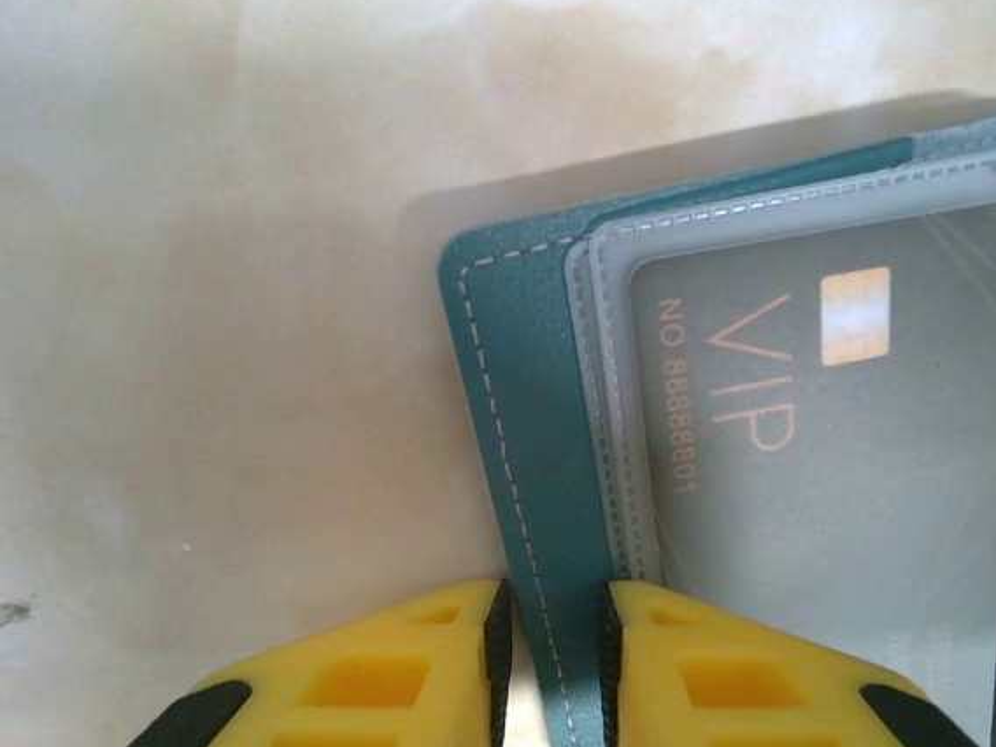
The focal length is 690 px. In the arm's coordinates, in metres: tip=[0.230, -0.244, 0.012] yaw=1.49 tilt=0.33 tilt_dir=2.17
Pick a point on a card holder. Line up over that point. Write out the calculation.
Card holder: at (523, 460)
Spot straight below the gripper: (555, 611)
Error right in the image ≈ -0.005 m
Error up in the image ≈ 0.024 m
Image right, in the arm's axes = (cos(yaw), sin(yaw)) = (cos(1.49), sin(1.49)) = (0.081, 0.997)
Image up, in the arm's axes = (-sin(yaw), cos(yaw)) = (-0.997, 0.081)
Move = error right × image right + error up × image up = -0.005 × (0.081, 0.997) + 0.024 × (-0.997, 0.081) = (-0.024, -0.003) m
New position = tip + move = (0.230, -0.244) + (-0.024, -0.003) = (0.206, -0.247) m
Distance to move = √((-0.024)² + (-0.003)²) = 0.024 m
Lined up before the move (within 0.02 m)? 0.024 ≥ 0.02, so no
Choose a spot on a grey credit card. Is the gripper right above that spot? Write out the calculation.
Grey credit card: at (842, 460)
Spot straight below the gripper: (555, 611)
Error right in the image ≈ 0.036 m
Error up in the image ≈ 0.022 m
Image right, in the arm's axes = (cos(yaw), sin(yaw)) = (cos(1.49), sin(1.49)) = (0.081, 0.997)
Image up, in the arm's axes = (-sin(yaw), cos(yaw)) = (-0.997, 0.081)
Move = error right × image right + error up × image up = 0.036 × (0.081, 0.997) + 0.022 × (-0.997, 0.081) = (-0.019, 0.038) m
New position = tip + move = (0.230, -0.244) + (-0.019, 0.038) = (0.211, -0.206) m
Distance to move = √((-0.019)² + 0.038²) = 0.042 m
Lined up (within 0.02 m)? 0.042 ≥ 0.02, so no
